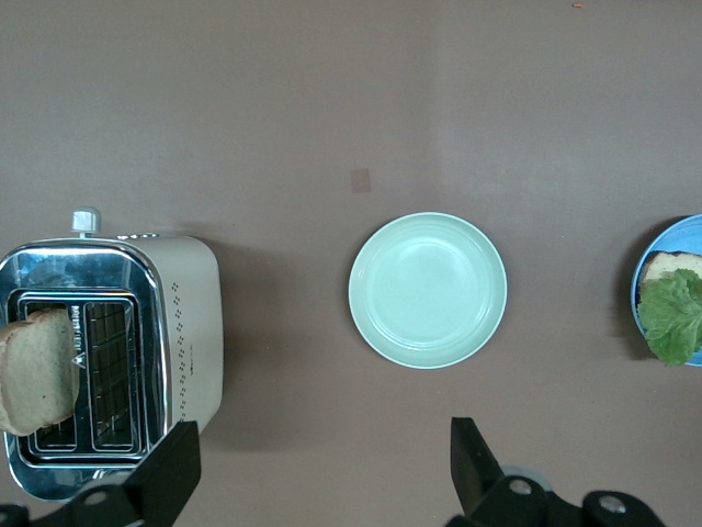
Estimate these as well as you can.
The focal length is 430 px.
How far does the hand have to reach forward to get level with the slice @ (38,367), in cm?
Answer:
Roughly 20.1 cm
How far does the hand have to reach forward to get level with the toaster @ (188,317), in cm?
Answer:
Roughly 26.9 cm
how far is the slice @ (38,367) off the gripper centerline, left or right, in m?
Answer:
0.266 m to the left
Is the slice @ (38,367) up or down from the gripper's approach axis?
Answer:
Down
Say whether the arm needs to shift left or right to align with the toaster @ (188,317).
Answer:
Left
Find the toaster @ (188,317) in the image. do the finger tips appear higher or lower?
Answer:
Lower
